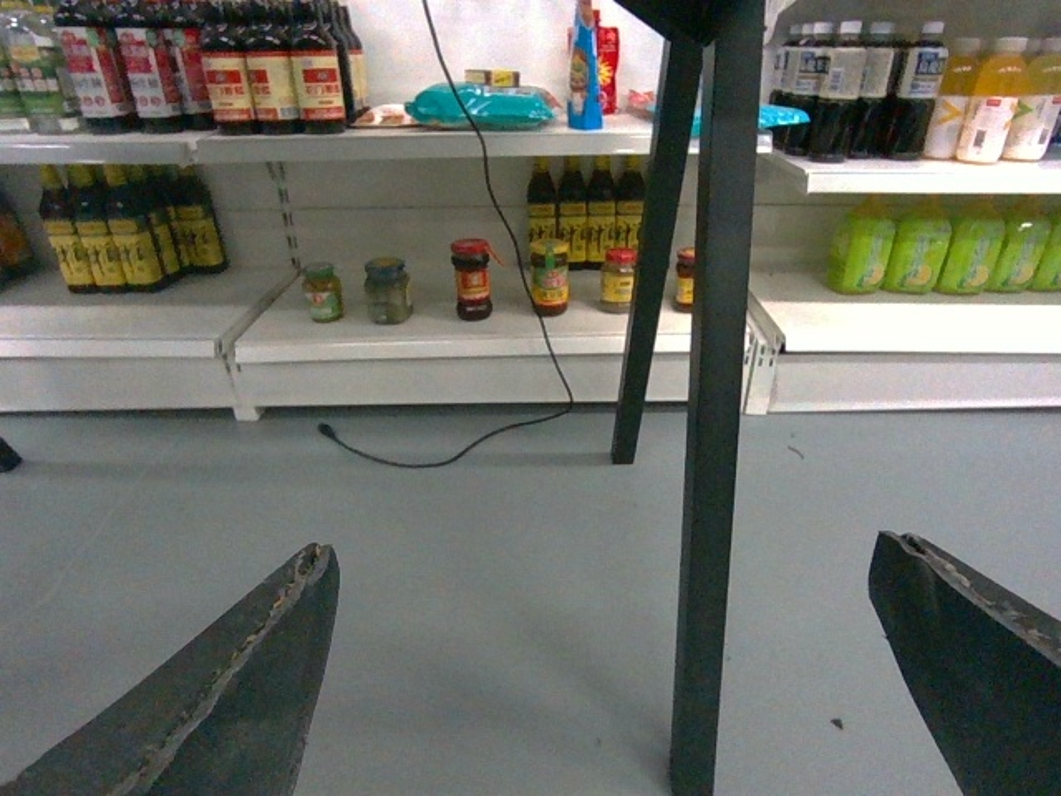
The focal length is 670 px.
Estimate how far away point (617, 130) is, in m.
1.051
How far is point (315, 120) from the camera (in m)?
1.024
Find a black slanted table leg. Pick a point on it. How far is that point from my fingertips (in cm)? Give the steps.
Where the fingertips would meet: pixel (602, 560), depth ≈ 10.1 cm
Black slanted table leg: pixel (731, 65), depth ≈ 42.2 cm
Ahead = object depth - fingertip depth = 42.2 - 10.1 = 32.1 cm
Right of the fingertips ≈ 11.1 cm
Down from the fingertips ≈ -24.2 cm
Straight-line distance = √(ahead² + right² + down²) = √(32.1² + 11.1² + (-24.2)²) = 41.7 cm
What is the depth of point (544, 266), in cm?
115.4
